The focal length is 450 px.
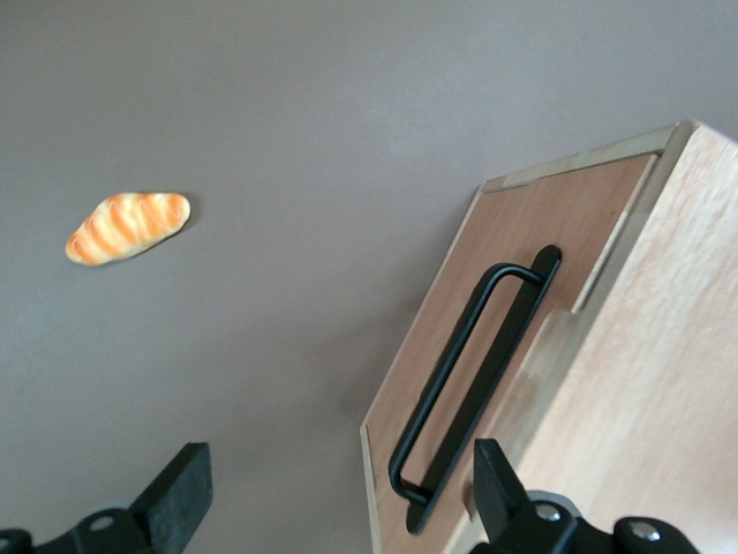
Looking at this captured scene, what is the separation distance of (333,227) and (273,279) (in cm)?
9.2

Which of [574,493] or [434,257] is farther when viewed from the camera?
[434,257]

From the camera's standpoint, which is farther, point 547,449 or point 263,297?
point 263,297

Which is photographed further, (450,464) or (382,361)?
(382,361)

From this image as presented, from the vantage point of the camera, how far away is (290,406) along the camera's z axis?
0.541 meters

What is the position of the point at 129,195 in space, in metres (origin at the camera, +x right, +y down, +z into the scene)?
(-0.259, -0.094, 0.474)

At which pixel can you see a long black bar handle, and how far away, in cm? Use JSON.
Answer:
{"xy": [444, 372], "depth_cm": 27.1}

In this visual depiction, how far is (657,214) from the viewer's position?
0.211m

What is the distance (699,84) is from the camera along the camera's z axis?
531 millimetres

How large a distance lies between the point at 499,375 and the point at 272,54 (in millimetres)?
418

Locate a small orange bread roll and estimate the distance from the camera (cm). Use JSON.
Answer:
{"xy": [128, 225], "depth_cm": 46.6}

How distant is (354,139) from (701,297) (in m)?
0.380

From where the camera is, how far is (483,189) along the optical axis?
50.5 centimetres

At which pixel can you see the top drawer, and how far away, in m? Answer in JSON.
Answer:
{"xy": [577, 208], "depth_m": 0.275}

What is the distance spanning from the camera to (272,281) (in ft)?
1.703

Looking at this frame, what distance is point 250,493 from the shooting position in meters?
0.551

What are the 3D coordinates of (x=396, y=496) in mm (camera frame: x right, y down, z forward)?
(18, 166, 346)

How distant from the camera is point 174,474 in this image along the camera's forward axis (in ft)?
0.408

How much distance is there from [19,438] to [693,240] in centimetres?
67.2

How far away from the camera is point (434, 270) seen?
53.4 centimetres
